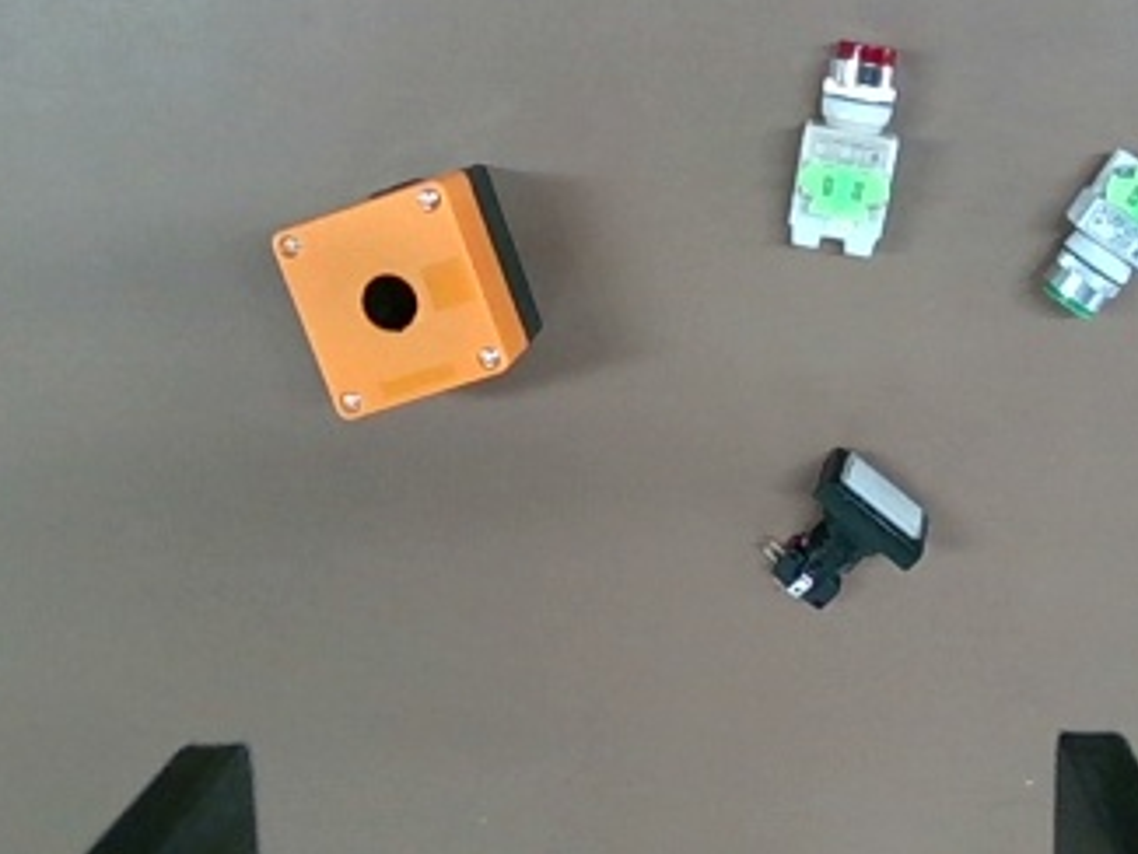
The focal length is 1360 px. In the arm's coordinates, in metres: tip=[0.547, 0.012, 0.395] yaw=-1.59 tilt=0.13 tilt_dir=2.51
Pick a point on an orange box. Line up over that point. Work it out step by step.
Orange box: pixel (407, 285)
Going straight down, the gripper lands at: (794, 227)
Offset right in the image ≈ -0.148 m
Offset up in the image ≈ -0.016 m
Image right, in the arm's axes = (cos(yaw), sin(yaw)) = (cos(-1.59), sin(-1.59)) = (-0.019, -1.000)
Image up, in the arm's axes = (-sin(yaw), cos(yaw)) = (1.000, -0.019)
Move = offset right × image right + offset up × image up = -0.148 × (-0.019, -1.000) + (-0.016) × (1.000, -0.019) = (-0.013, 0.148) m
Goal = tip + move = (0.547, 0.012) + (-0.013, 0.148) = (0.534, 0.160) m
Length of the move = √((-0.013)² + 0.148²) = 0.149 m
Already lined up (within 0.02 m)? 0.149 ≥ 0.02, so no
